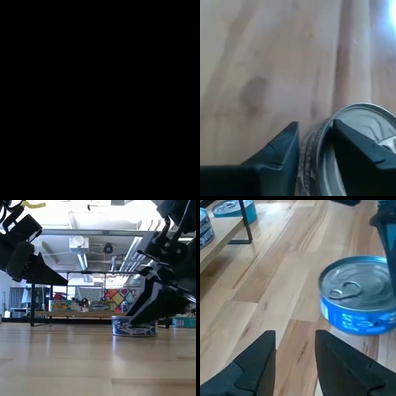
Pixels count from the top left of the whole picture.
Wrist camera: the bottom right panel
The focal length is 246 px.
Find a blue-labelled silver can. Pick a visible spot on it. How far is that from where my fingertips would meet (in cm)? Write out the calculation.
Where the fingertips would meet: at (298, 342), depth: about 11.0 cm
Blue-labelled silver can: at (363, 298), depth: about 21.6 cm
Ahead = object depth - fingertip depth = 21.6 - 11.0 = 10.6 cm
Right of the fingertips: about 6.7 cm
Down from the fingertips: about -2.1 cm
Total distance = sqrt(ahead^2 + right^2 + down^2) = sqrt(10.6^2 + 6.7^2 + (-2.1)^2) = 12.7 cm
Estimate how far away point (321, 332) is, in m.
0.10
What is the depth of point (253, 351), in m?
0.08
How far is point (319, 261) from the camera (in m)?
0.33
